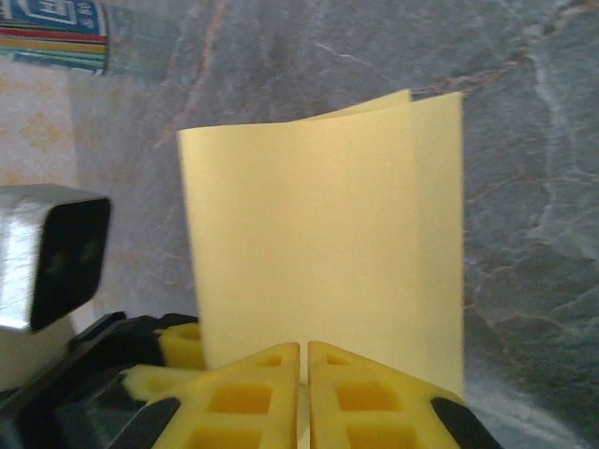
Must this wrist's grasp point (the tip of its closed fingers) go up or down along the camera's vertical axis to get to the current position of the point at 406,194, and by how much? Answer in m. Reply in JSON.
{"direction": "up", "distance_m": 0.043}

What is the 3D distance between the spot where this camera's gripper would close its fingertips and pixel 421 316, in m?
0.036

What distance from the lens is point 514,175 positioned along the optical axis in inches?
3.25

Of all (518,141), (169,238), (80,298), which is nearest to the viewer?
(518,141)

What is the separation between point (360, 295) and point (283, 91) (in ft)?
0.274

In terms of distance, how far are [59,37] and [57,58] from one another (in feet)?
0.062

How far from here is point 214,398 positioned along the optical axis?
2.62 inches

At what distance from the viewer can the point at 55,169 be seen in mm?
571

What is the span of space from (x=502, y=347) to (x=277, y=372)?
2.21 inches

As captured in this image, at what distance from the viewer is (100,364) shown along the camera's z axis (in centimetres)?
14.0

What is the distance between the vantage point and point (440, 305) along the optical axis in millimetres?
100

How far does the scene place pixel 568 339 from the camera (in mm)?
78

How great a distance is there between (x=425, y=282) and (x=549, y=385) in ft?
0.118

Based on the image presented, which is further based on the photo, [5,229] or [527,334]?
[5,229]

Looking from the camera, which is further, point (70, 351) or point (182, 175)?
point (182, 175)

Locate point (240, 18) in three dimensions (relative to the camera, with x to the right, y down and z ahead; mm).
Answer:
(-28, -91, 162)

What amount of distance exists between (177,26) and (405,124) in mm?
175

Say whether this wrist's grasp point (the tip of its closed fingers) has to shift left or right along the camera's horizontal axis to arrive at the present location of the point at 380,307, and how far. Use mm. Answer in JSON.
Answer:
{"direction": "right", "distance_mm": 24}

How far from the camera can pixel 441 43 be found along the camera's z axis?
0.092 metres

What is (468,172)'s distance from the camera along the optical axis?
0.091m

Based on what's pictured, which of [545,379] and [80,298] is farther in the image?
[80,298]

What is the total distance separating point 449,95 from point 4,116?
0.659 meters

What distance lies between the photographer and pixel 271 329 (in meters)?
0.139

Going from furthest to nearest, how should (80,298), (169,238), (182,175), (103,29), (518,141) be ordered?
(103,29) > (169,238) > (182,175) > (80,298) > (518,141)

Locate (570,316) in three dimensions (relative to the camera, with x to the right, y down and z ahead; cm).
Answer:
(5.7, 2.0, 7.7)

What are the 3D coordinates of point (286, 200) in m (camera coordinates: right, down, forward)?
(-0.006, -0.008, 0.135)

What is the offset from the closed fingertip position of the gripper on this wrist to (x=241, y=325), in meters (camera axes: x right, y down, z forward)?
(-0.024, 0.005, 0.048)
